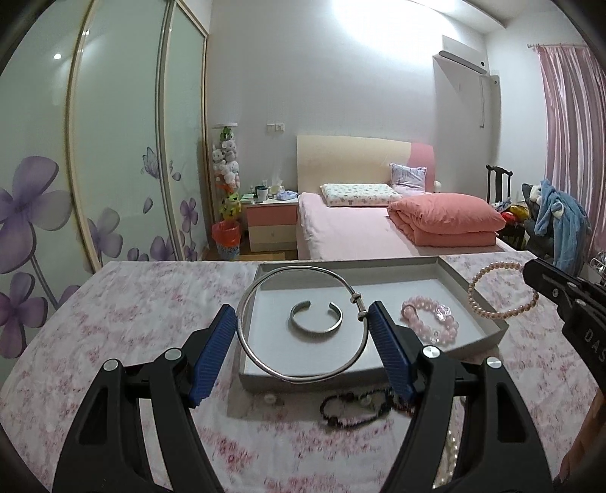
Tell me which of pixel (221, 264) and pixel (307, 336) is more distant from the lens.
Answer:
pixel (221, 264)
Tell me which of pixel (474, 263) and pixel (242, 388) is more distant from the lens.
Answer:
pixel (474, 263)
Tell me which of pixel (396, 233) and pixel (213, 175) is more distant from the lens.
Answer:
pixel (213, 175)
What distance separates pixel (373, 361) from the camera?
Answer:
230 mm
